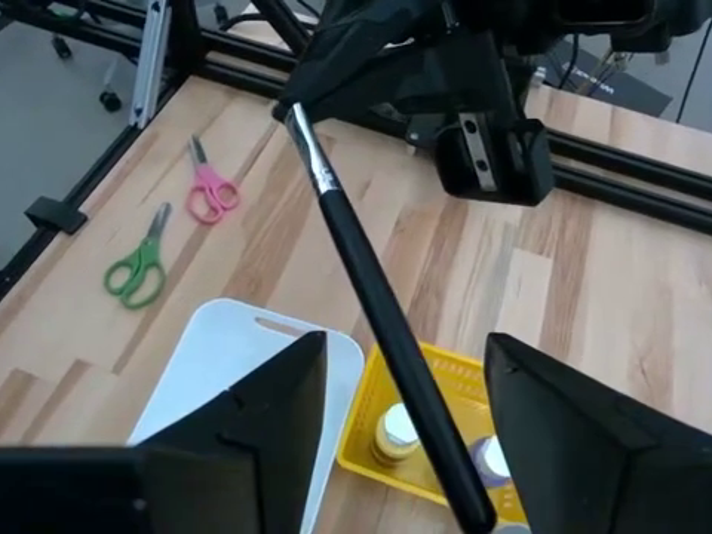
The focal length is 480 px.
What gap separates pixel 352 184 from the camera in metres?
0.556

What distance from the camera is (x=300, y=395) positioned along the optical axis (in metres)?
0.080

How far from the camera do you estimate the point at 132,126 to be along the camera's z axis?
1.898 ft

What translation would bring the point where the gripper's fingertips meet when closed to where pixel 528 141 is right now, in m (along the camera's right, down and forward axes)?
(0.062, -0.073, 0.096)

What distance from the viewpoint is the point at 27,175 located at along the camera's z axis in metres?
1.582

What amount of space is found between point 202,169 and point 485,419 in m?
0.397

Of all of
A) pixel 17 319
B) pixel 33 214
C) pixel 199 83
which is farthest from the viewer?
pixel 199 83

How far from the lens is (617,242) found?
539 millimetres

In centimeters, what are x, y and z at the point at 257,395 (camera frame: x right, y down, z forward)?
(-1.5, 2.0, 7.3)

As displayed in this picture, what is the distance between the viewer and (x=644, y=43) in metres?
0.167

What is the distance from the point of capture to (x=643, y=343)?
478 millimetres

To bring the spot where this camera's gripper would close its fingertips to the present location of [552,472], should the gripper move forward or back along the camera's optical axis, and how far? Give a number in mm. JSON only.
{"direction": "back", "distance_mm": 34}

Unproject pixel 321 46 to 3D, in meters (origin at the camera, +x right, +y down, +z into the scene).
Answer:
(-0.011, -0.072, 0.158)

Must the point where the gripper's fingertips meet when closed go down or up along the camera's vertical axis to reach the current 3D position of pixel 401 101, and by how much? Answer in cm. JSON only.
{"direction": "up", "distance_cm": 8.2}

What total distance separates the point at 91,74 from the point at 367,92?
207.6 cm

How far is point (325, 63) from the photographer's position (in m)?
0.153

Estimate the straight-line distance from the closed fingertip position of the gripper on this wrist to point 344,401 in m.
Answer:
0.310

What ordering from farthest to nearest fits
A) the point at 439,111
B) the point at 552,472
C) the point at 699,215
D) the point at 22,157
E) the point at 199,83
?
1. the point at 22,157
2. the point at 199,83
3. the point at 699,215
4. the point at 439,111
5. the point at 552,472

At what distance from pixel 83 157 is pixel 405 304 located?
400mm

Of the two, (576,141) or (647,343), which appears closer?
(647,343)

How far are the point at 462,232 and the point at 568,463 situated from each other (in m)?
0.476

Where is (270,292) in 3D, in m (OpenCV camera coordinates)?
(-0.084, 0.026, 0.479)

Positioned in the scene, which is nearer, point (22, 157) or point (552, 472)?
point (552, 472)

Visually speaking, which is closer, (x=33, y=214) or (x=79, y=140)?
(x=33, y=214)

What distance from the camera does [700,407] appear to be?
0.447 meters

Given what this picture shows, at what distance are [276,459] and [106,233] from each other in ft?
1.649

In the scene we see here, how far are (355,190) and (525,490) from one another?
48.6 cm
